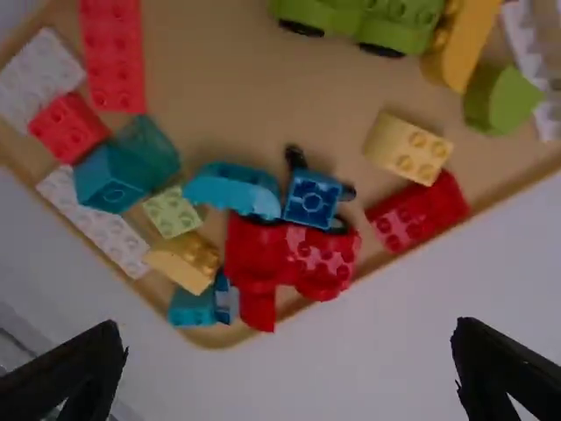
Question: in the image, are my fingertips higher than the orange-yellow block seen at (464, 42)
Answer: No

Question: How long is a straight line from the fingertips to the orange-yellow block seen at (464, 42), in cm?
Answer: 18.1 cm

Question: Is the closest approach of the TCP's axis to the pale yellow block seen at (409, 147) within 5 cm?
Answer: No

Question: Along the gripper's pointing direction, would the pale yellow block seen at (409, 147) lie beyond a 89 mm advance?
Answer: Yes

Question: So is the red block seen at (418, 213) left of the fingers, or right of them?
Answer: Right

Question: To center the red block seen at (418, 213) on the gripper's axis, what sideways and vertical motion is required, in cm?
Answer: Right 8.9 cm / down 3.1 cm

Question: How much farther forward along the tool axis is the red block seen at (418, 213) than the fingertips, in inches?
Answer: 5.6 in

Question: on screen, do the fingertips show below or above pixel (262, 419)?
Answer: Above

